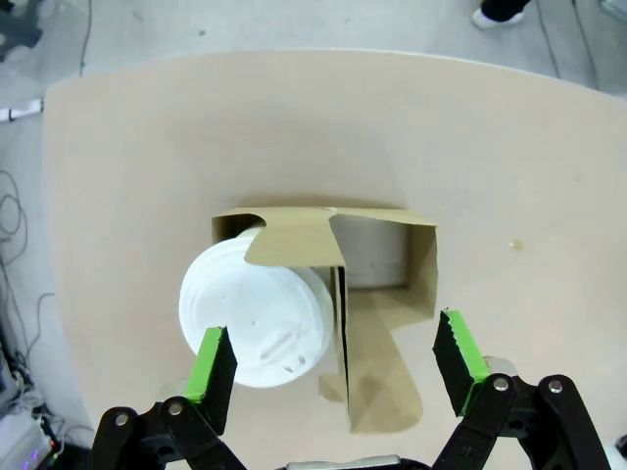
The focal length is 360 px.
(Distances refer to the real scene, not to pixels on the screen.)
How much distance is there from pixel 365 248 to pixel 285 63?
210 mm

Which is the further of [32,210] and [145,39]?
[32,210]

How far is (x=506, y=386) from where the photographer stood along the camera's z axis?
3.33 inches

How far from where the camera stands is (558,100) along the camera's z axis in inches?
13.25

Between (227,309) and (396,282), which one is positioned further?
(396,282)

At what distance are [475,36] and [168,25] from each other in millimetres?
1217

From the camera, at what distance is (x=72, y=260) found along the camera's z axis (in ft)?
1.21

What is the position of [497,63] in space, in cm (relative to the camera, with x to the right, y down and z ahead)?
(72.5, -69.9, 115.2)

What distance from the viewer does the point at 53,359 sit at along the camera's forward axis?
1.39 meters

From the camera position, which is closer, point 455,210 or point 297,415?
point 455,210

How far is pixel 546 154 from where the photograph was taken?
348mm

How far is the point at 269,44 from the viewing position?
45.78 inches

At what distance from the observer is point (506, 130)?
0.34 meters

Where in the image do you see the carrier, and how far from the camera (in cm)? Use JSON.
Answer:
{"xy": [392, 265], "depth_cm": 36.9}

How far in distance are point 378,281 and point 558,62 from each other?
149.7cm

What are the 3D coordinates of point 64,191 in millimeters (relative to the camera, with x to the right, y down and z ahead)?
(-303, -59, 356)

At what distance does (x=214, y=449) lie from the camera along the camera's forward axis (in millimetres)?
75

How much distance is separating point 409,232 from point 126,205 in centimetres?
31.0
